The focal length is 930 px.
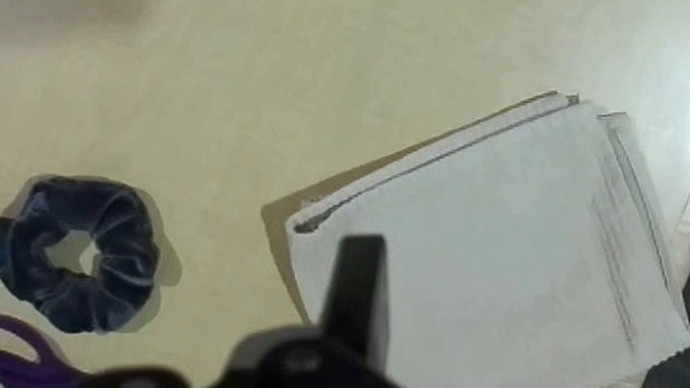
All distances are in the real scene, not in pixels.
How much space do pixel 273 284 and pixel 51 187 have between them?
0.150 meters

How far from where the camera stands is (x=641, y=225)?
56.9 centimetres

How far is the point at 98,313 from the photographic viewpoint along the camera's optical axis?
61.9 cm

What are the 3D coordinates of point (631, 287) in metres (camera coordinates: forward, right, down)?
(0.584, 0.185, 0.061)

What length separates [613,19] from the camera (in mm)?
572

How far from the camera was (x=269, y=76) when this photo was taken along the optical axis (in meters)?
0.599

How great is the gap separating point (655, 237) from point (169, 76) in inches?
12.81

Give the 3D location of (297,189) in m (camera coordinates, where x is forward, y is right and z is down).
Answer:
(0.610, -0.029, -0.003)

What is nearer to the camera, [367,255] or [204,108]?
[367,255]

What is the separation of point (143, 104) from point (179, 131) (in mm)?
27

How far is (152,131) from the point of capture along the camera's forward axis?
61.2cm

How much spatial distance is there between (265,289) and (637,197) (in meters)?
0.249

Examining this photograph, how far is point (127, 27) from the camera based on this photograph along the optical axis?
0.603 metres

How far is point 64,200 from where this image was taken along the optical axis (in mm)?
610

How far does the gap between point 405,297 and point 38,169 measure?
24.7 centimetres

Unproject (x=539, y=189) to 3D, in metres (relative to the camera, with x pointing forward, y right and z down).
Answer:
(0.585, 0.125, -0.003)

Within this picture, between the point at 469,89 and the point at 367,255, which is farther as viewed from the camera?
the point at 469,89

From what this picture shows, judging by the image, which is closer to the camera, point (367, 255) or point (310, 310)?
point (367, 255)

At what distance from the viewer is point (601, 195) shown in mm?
581

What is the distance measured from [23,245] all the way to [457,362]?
284 millimetres

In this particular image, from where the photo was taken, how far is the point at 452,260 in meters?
0.600
